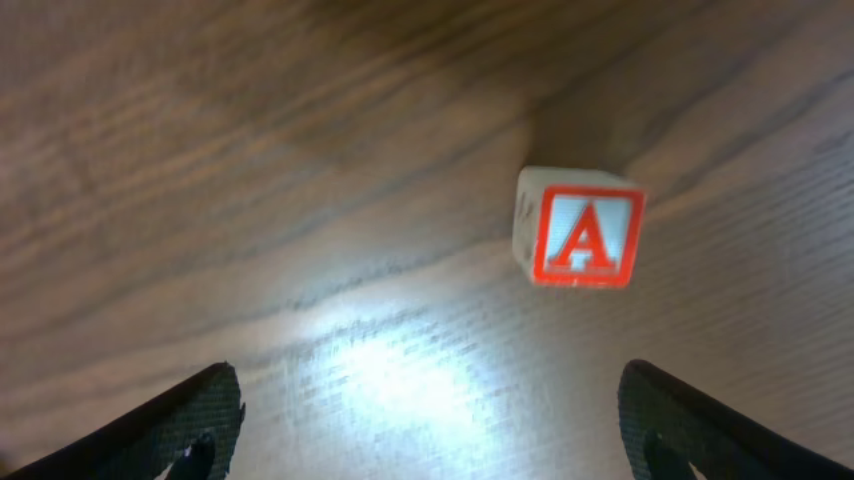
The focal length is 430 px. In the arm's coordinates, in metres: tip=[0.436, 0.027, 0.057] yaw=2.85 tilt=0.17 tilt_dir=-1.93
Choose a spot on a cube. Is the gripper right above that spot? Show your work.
Cube: at (579, 206)
Where the gripper would land: (421, 283)
Error right in the picture ≈ 0.043 m
Error up in the picture ≈ 0.036 m
Picture right, in the arm's axes = (cos(yaw), sin(yaw)) = (cos(2.85), sin(2.85)) = (-0.958, 0.287)
Picture up, in the arm's axes = (-sin(yaw), cos(yaw)) = (-0.287, -0.958)
Move = error right · picture right + error up · picture up = 0.043 · (-0.958, 0.287) + 0.036 · (-0.287, -0.958) = (-0.052, -0.022) m
Goal = tip + move = (0.436, 0.027) + (-0.052, -0.022) = (0.384, 0.005) m
Distance to move = √((-0.052)² + (-0.022)²) = 0.056 m
Lined up (within 0.02 m)? 0.056 ≥ 0.02, so no
